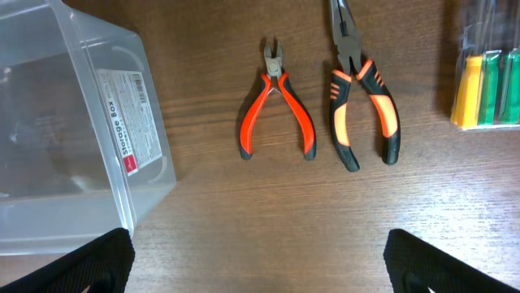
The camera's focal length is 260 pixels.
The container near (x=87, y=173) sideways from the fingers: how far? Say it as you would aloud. two hundred five millimetres to the left
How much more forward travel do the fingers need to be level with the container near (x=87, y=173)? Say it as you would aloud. one hundred ninety-seven millimetres
